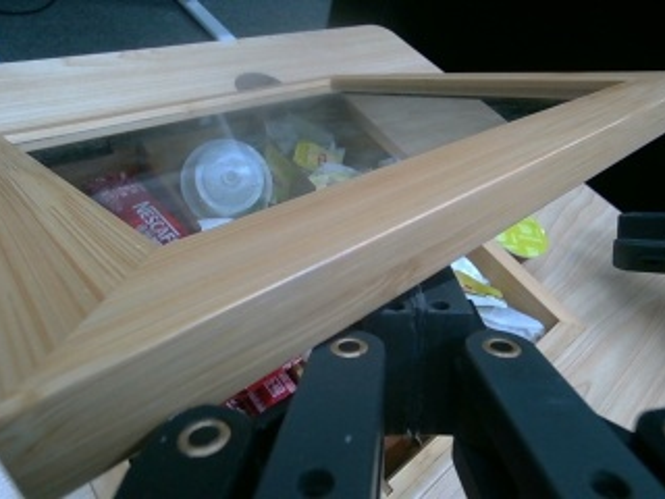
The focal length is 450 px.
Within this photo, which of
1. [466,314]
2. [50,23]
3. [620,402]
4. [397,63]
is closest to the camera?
[466,314]

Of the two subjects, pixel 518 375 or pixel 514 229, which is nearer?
pixel 518 375

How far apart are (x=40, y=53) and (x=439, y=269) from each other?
181.0cm

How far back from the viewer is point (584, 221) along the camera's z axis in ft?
1.427

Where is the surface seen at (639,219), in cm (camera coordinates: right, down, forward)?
(25.5, -2.5, 36.1)

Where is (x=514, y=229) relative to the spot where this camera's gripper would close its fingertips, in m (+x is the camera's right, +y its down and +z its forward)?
(0.123, -0.021, 0.225)

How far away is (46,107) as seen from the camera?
1.148 ft

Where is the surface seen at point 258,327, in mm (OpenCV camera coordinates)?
(-11, 11, 65)

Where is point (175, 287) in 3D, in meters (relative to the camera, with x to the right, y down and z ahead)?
(-0.023, 0.006, 0.067)

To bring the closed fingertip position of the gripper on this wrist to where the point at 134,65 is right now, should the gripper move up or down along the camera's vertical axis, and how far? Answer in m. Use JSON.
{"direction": "up", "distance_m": 0.173}

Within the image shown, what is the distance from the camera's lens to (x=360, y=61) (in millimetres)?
526

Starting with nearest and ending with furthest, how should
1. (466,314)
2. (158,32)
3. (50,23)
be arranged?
(466,314) → (50,23) → (158,32)

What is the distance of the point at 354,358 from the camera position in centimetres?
7.0

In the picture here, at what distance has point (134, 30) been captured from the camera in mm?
1706

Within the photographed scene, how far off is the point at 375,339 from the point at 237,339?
0.074 feet

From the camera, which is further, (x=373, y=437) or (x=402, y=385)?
(x=402, y=385)

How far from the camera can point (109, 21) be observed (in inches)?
67.08

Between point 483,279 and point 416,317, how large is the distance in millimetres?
196

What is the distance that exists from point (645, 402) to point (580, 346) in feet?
0.183

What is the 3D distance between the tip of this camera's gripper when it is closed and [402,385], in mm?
37

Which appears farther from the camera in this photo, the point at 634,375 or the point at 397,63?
the point at 397,63

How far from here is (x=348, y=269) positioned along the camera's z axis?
7.2 cm

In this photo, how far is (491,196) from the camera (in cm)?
9.0

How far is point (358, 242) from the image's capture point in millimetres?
73

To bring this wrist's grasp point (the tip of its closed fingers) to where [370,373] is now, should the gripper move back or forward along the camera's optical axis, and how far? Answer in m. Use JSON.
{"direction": "back", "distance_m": 0.046}

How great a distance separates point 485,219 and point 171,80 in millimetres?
394

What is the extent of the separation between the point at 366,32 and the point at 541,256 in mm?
376
